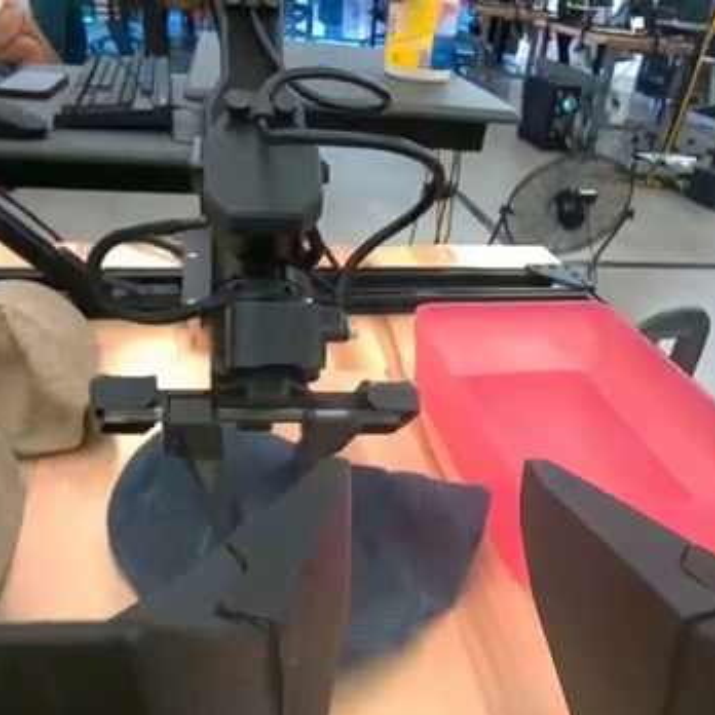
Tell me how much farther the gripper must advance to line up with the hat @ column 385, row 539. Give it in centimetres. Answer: 24.3
